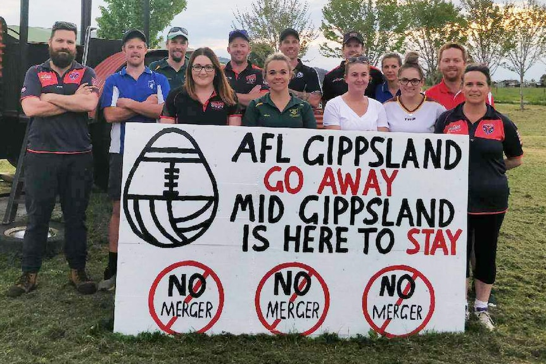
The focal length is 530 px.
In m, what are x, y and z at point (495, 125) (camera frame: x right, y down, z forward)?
(1.48, -0.38, 3.54)

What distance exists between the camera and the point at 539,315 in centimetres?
385

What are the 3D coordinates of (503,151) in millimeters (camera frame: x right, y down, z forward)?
(1602, -211, 3676)

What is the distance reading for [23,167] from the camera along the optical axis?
5512 millimetres

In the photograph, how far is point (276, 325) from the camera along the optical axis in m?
3.36

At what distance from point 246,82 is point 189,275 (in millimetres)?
1931

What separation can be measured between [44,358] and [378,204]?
2183mm

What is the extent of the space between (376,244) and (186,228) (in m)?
1.21

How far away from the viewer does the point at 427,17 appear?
30609 mm

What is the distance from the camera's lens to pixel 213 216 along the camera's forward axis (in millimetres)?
3326

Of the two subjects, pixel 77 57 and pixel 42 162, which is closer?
pixel 42 162

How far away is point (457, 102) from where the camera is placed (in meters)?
3.96

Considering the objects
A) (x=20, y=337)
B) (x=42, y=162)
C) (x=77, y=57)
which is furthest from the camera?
(x=77, y=57)

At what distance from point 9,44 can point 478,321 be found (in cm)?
537

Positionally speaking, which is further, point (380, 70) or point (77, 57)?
point (77, 57)

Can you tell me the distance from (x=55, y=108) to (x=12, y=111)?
95.2 inches

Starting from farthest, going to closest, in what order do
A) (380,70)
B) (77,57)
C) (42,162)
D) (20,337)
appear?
(77,57), (380,70), (42,162), (20,337)

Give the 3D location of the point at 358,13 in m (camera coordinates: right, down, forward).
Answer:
(4.68, -9.26, 29.11)

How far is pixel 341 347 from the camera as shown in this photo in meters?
3.24

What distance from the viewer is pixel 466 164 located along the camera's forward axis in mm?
3447

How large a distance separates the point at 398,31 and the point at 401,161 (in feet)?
91.7

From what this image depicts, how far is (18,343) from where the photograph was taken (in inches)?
124
